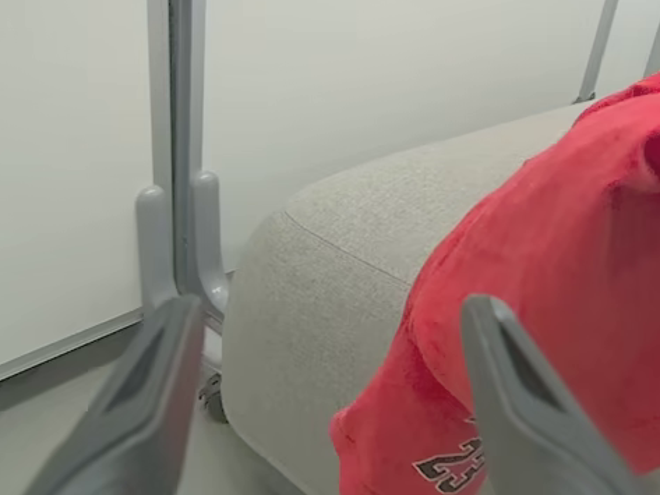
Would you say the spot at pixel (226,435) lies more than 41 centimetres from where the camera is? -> yes
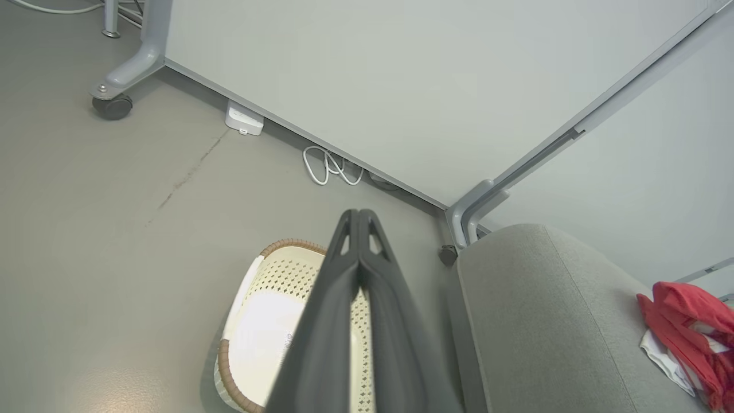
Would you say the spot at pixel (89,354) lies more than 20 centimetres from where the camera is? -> yes
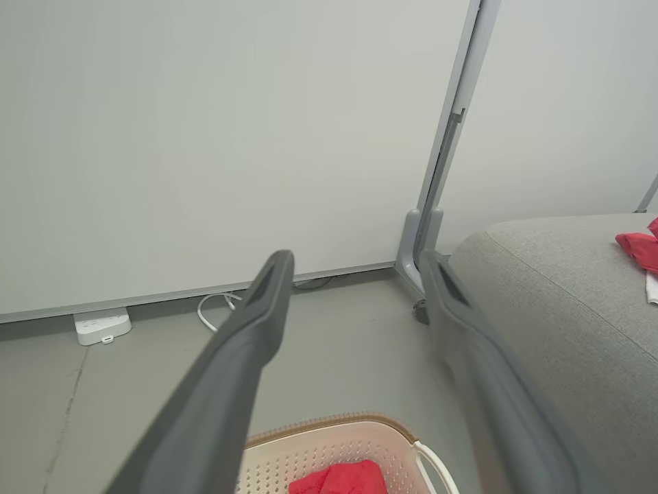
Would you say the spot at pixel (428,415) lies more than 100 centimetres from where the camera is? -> no
